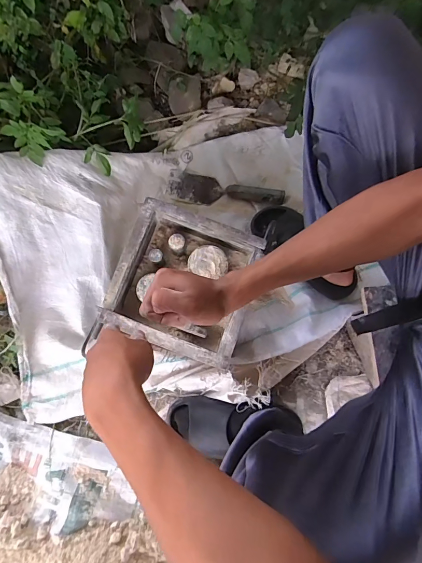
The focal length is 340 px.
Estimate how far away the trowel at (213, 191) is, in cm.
79.7
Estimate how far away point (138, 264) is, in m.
0.608
